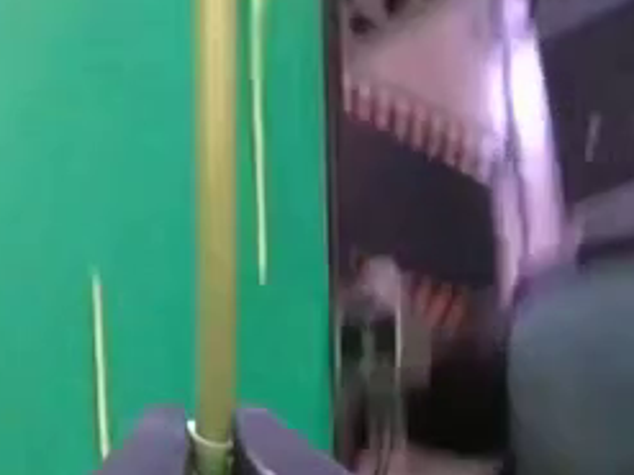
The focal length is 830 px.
Query: What's the as-the-crow-flies distance from pixel (365, 432) to pixel (62, 60) (cm)?
Result: 27 cm
Query: How far from the camera would you say pixel (29, 198) is (cm)?
Result: 39 cm
Query: What is the distance between the camera and pixel (296, 168) (cm)?
Result: 54 cm
Query: Estimate the camera's range to pixel (288, 419). In cm, please.
Result: 47 cm
Query: Could you estimate how far pixel (121, 250) is from the camera (cm)?
Result: 42 cm
Query: depth from camera for pixel (365, 432)
In cm, please.
Result: 48 cm
Query: How far back from the lens is pixel (62, 60) (cm)?
Result: 43 cm
